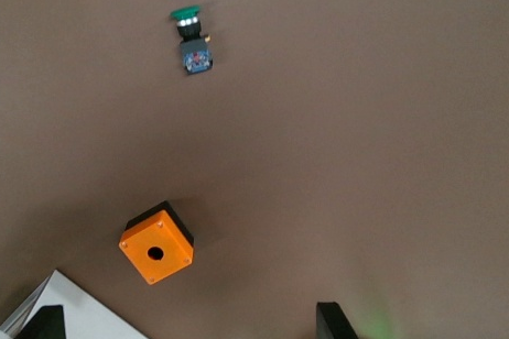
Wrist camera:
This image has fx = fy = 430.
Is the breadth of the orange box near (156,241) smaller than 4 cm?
No.

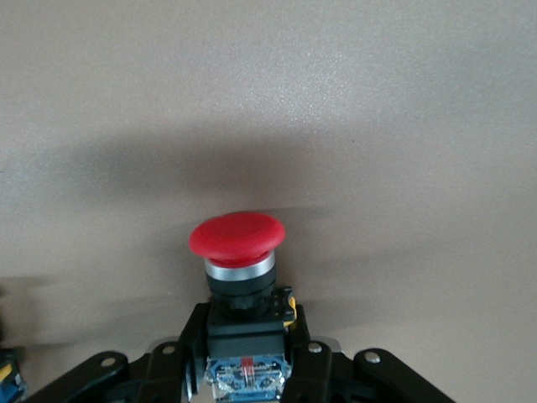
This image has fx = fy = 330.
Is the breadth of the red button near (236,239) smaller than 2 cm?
No.

